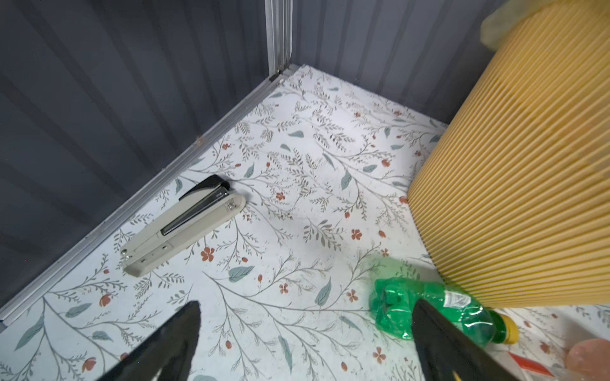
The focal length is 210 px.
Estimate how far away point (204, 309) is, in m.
0.252
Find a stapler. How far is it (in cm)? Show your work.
Position in the image: (185, 224)
Edges: (168, 209), (191, 244)
Apparent span = sqrt((191 - 168)**2 + (244 - 209)**2) = 42 px
Physical span ~ 5.3 cm
Depth = focal length * physical span / apparent span = 210 * 5.3 / 42 = 26.5 cm
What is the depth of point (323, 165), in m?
0.379
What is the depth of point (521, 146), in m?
0.172
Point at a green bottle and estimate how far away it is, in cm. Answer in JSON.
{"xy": [396, 310], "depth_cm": 22.3}
